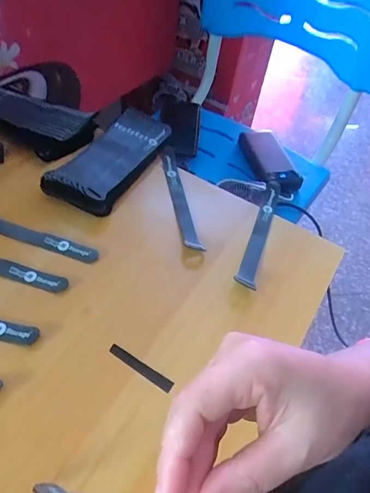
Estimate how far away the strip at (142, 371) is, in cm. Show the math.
Edge pixels: (110, 347), (171, 388)
Actual size ~ 7.0 cm
Size in pixels = sqrt((171 - 110)**2 + (388 - 347)**2) = 73 px
Focal length ~ 390 px
Depth = focal length * actual size / size in pixels = 390 * 7.0 / 73 = 37.4 cm
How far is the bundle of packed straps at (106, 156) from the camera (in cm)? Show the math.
Edge pixels: (143, 113), (68, 203)
Actual size ~ 16.6 cm
Size in pixels = sqrt((143 - 68)**2 + (203 - 113)**2) = 117 px
Depth = focal length * actual size / size in pixels = 390 * 16.6 / 117 = 55.3 cm
